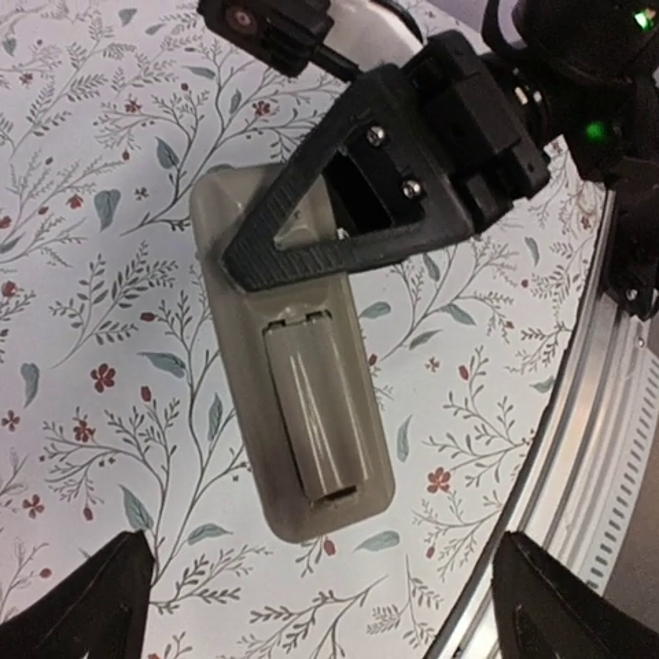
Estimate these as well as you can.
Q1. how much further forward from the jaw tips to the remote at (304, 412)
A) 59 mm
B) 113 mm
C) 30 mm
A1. A

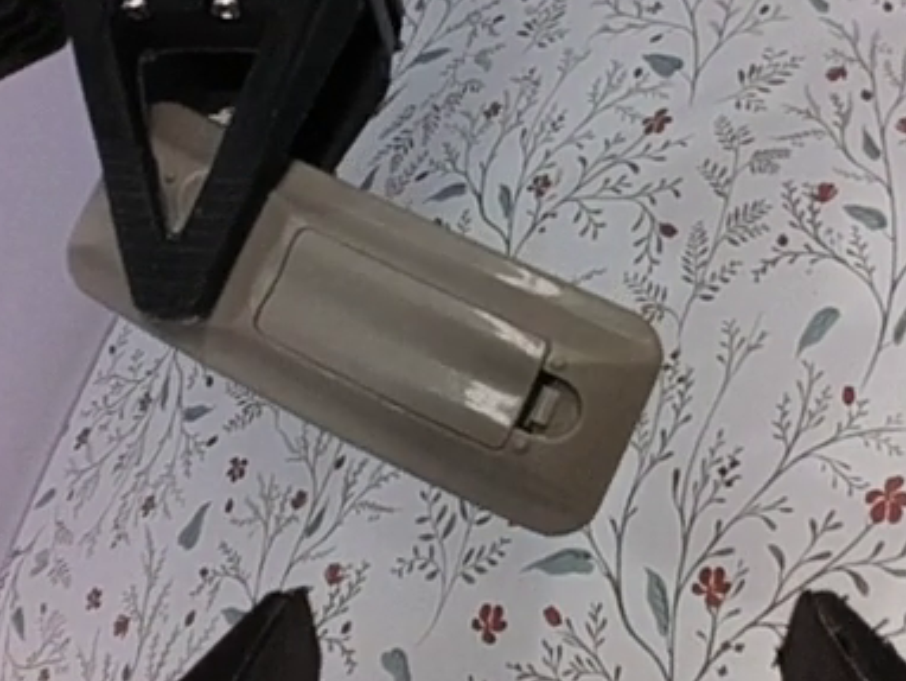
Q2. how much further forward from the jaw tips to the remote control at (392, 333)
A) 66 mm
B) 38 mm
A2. A

